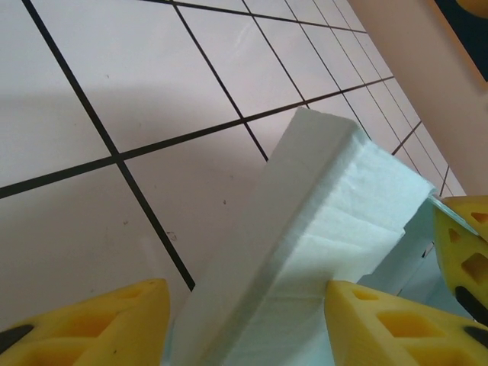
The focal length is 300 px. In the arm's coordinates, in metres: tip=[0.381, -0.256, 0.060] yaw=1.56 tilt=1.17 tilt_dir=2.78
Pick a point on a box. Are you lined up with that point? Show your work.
Box: pixel (329, 198)
Spot straight below the gripper: (247, 294)
Offset right in the picture ≈ -0.004 m
Offset up in the picture ≈ 0.016 m
Picture right, in the arm's axes = (cos(yaw), sin(yaw)) = (cos(1.56), sin(1.56)) = (0.011, 1.000)
Picture up, in the arm's axes = (-sin(yaw), cos(yaw)) = (-1.000, 0.011)
Move = offset right × picture right + offset up × picture up = -0.004 × (0.011, 1.000) + 0.016 × (-1.000, 0.011) = (-0.016, -0.004) m
Target = tip + move = (0.381, -0.256) + (-0.016, -0.004) = (0.365, -0.260) m
Length of the move = √((-0.016)² + (-0.004)²) = 0.016 m
Lined up (within 0.02 m)? 0.016 < 0.02, so yes
